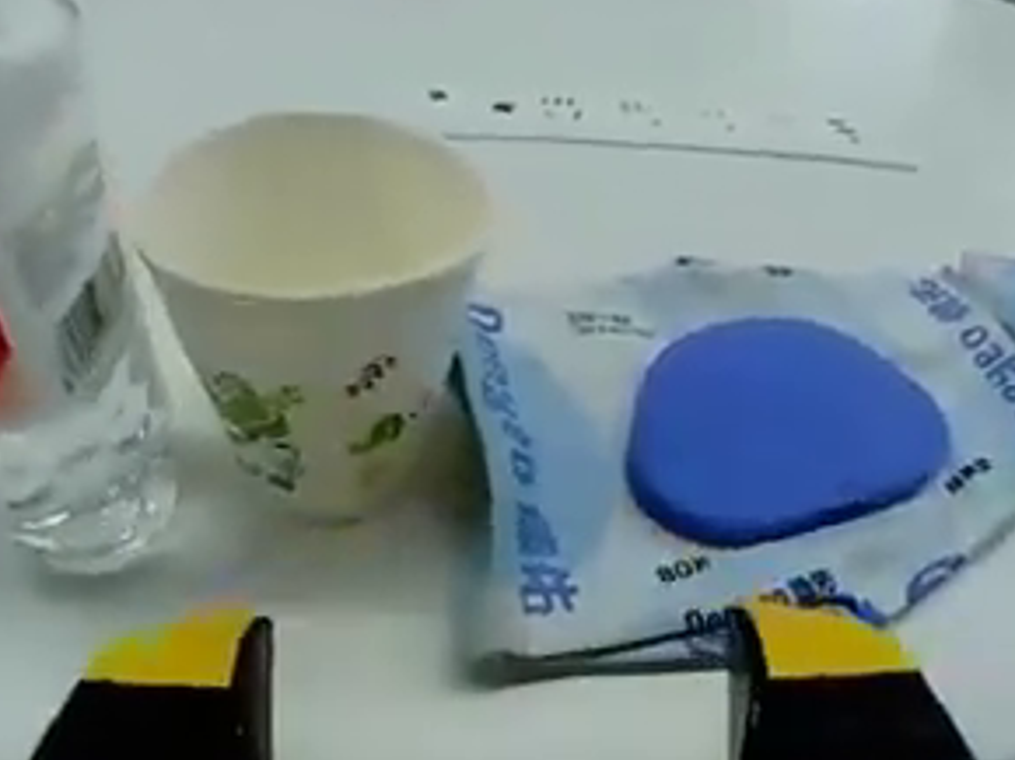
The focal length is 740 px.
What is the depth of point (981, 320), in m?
0.235
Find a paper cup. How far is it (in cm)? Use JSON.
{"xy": [320, 197], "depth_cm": 16.3}
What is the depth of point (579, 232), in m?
0.282
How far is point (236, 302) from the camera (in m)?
0.123
